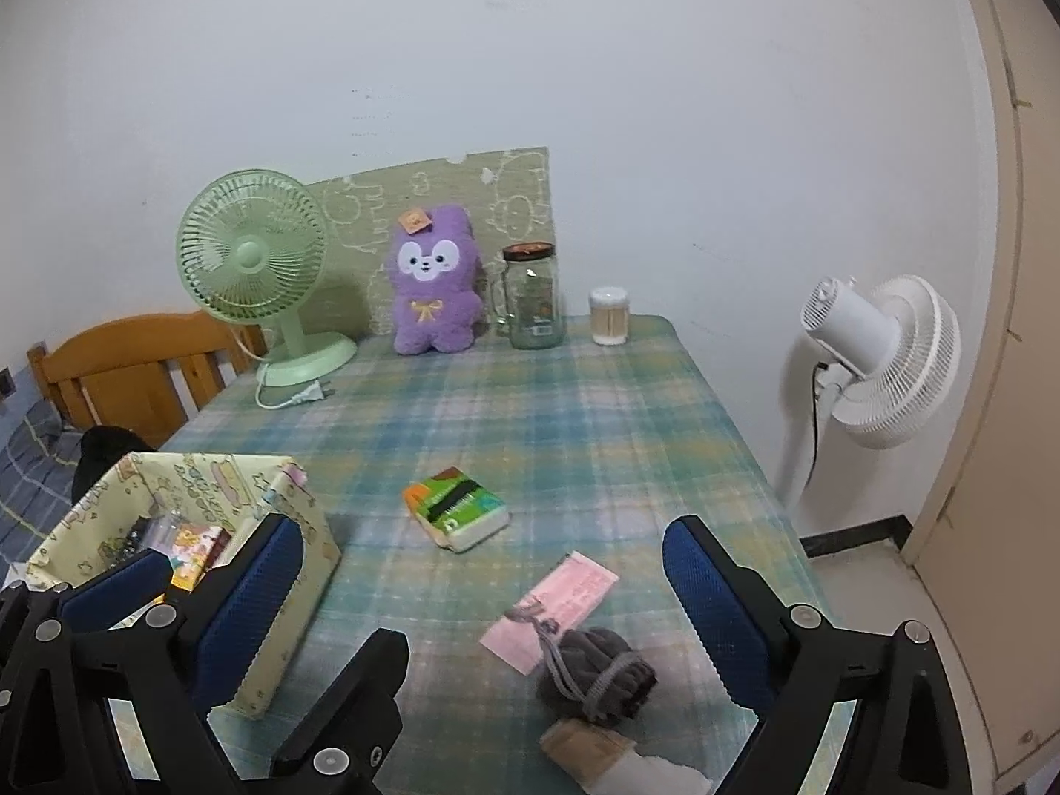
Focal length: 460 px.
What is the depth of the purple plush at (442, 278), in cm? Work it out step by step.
Real size ~ 12.3 cm
Endpoints: (392, 284), (475, 275)
Size in the image = sqrt((475 - 392)**2 + (284 - 275)**2) = 83 px
Depth = focal length * real size / size in the image = 460 * 12.3 / 83 = 68.2 cm
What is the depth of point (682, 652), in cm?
21.9
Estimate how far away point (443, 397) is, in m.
0.545
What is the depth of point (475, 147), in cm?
62.0
